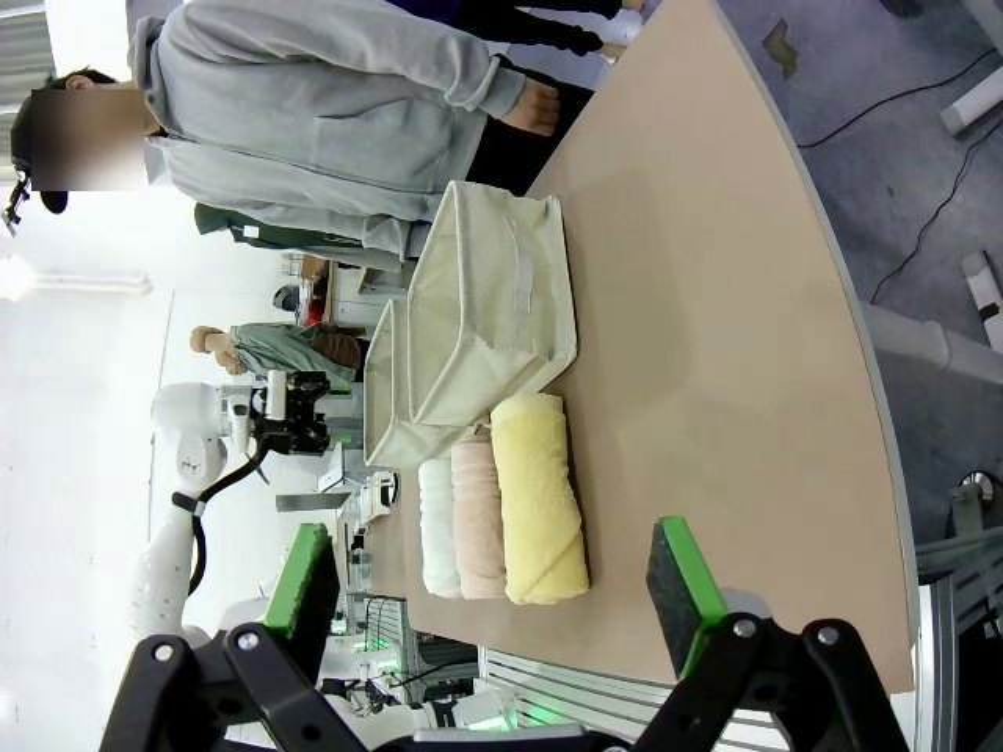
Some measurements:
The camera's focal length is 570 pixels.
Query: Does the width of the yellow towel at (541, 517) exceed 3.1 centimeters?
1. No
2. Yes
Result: 2. Yes
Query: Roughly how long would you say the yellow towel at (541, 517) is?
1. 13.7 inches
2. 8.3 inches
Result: 2. 8.3 inches
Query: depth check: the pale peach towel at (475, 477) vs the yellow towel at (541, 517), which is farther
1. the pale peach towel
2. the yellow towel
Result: 1. the pale peach towel
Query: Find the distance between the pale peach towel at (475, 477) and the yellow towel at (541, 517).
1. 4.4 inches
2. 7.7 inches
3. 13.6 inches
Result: 2. 7.7 inches
